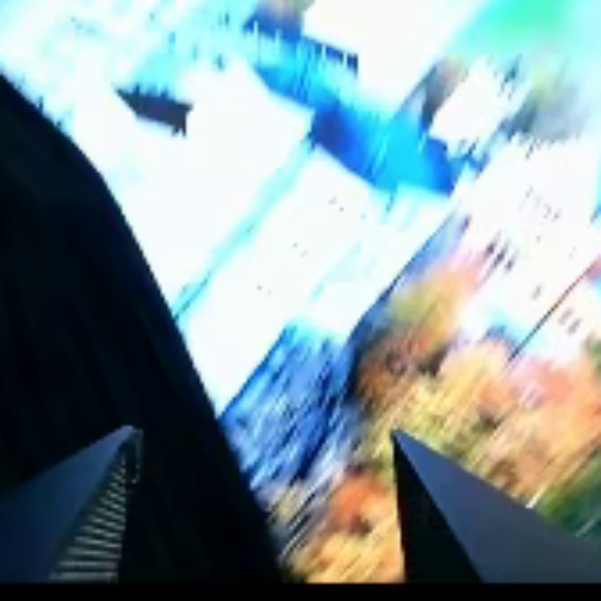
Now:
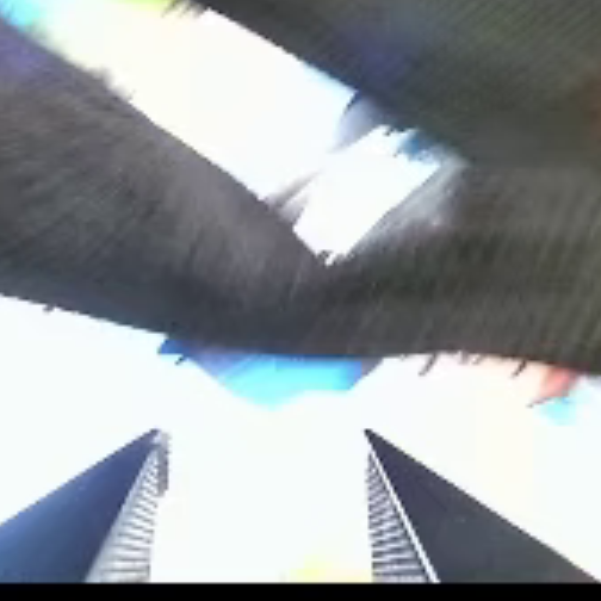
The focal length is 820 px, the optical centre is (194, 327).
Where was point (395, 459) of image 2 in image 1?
on the gripper
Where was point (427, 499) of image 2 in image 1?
on the gripper
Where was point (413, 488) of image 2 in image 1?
on the gripper
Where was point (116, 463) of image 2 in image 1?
on the gripper
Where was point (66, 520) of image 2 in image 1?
on the gripper
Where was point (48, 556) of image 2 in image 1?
on the gripper
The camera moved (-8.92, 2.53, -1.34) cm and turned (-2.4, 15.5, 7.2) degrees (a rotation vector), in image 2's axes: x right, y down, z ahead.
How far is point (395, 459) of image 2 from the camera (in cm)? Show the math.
Match in image 1: it moves with the camera, so can't triangulate
Depth ≈ 14.8 cm
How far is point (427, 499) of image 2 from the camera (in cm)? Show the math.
Match in image 1: it moves with the camera, so can't triangulate
Depth ≈ 12.9 cm
